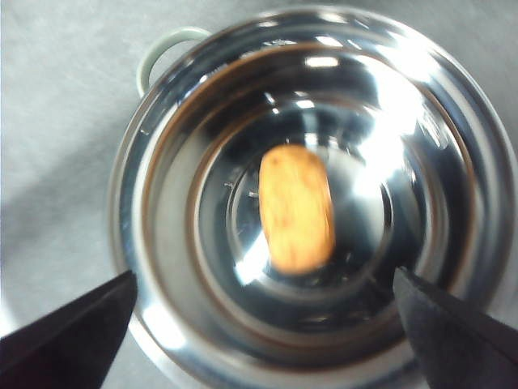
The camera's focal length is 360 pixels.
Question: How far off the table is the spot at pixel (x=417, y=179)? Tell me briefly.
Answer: Its height is 0.064 m.

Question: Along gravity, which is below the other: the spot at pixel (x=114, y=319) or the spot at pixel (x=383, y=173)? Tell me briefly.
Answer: It's the spot at pixel (x=383, y=173).

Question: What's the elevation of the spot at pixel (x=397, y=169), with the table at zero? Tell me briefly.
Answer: Its height is 0.051 m.

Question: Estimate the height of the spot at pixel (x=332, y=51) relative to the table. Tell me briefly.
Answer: Its height is 0.126 m.

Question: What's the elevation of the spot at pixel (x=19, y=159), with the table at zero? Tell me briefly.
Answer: It's 0.000 m up.

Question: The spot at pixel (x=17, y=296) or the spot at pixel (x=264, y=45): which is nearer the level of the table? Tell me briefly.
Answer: The spot at pixel (x=17, y=296) is lower.

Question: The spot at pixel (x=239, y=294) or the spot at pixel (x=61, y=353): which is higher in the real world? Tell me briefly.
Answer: The spot at pixel (x=61, y=353) is higher.

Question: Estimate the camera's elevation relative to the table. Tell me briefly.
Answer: It's 0.335 m up.

